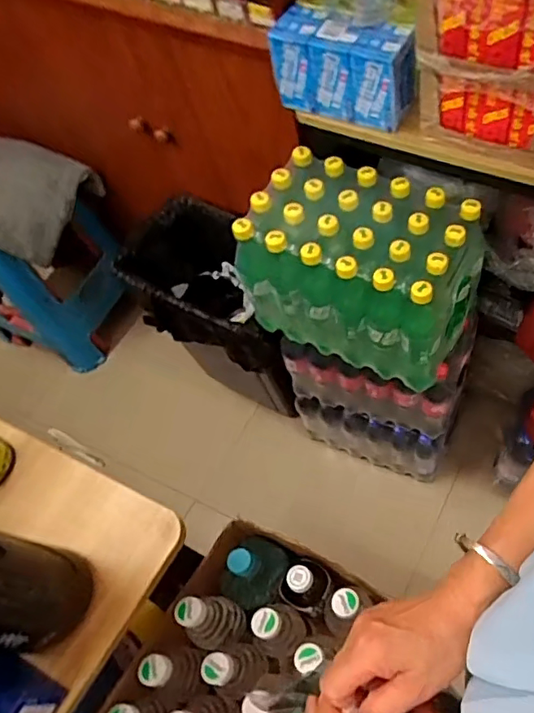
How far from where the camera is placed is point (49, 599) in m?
0.507

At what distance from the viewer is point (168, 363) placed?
1.770 metres

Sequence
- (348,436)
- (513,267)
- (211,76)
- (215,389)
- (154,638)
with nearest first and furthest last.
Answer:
(154,638), (513,267), (211,76), (348,436), (215,389)

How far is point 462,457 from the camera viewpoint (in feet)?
4.196

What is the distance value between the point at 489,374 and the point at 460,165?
1.935ft

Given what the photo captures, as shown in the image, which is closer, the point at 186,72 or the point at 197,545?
the point at 186,72

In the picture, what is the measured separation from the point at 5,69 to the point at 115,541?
1.180 metres

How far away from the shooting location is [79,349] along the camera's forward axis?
1.714m

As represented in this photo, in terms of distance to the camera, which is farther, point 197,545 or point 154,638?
point 197,545

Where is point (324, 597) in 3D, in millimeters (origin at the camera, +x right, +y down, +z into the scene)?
(81, 322, 645)

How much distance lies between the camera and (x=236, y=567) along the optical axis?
628mm

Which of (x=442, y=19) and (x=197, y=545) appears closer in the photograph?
(x=442, y=19)

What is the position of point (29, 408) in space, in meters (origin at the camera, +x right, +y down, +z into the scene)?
(-0.643, 0.191, 1.742)

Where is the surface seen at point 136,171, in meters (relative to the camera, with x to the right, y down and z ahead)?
(-0.261, -0.399, 1.407)

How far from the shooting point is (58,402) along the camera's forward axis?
5.779 feet

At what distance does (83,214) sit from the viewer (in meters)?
1.646

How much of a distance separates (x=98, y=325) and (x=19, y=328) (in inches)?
8.65

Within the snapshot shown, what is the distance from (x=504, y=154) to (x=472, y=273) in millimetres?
210

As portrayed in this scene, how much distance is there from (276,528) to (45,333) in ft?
2.789

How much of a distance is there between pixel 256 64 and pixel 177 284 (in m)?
0.577

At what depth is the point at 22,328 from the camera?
1.715m

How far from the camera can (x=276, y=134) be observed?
1.073 metres

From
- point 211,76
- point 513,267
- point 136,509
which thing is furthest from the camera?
point 211,76
